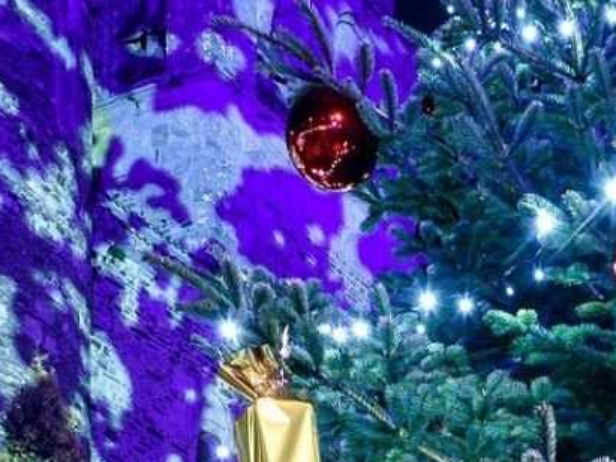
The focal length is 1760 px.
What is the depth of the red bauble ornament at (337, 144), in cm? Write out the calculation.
Edges: (328, 84), (328, 192)
True size ≈ 29.2 cm
Size in pixels = 192 - 84 = 108 px
Distance from the camera = focal length × true size / size in pixels = 1760 × 29.2 / 108 = 475.9 cm
